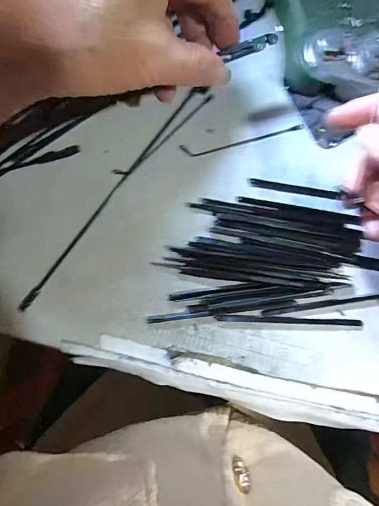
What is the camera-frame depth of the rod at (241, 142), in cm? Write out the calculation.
Edges: (179, 149), (301, 129)
Actual size parallel to the image plane ≈ 8.6 cm
Apparent size = √((301 - 179)² + (149 - 129)²) = 124 px
Focal length ≈ 360 px
Distance = focal length × actual size / apparent size = 360 × 8.6 / 124 = 25.0 cm
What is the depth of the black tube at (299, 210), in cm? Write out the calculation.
Edges: (237, 200), (360, 221)
Actual size parallel to the image plane ≈ 8.5 cm
Apparent size = √((360 - 237)² + (221 - 200)²) = 125 px
Distance = focal length × actual size / apparent size = 360 × 8.5 / 125 = 24.5 cm
